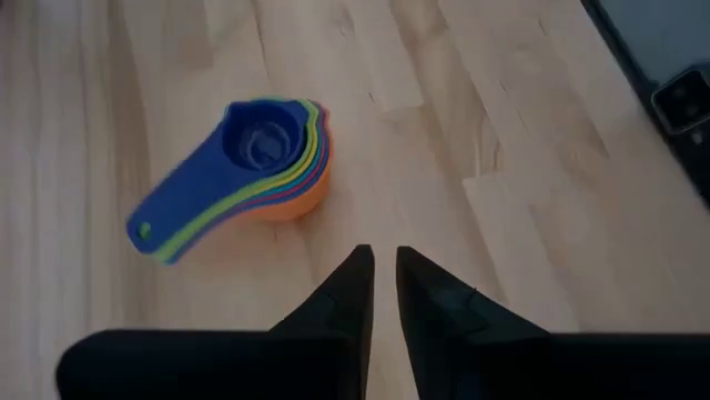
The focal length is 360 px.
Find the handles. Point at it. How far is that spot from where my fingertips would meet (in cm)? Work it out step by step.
Where the fingertips would meet: at (390, 266), depth ≈ 11.0 cm
Handles: at (183, 211), depth ≈ 21.5 cm
Forward = object depth - fingertip depth = 21.5 - 11.0 = 10.5 cm
Right of the fingertips ≈ -11.5 cm
Down from the fingertips ≈ -1.4 cm
Straight-line distance = √(forward² + right² + down²) = √(10.5² + (-11.5)² + (-1.4)²) = 15.6 cm
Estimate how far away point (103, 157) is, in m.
0.30
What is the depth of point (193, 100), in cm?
31.8
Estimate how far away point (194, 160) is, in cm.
22.2
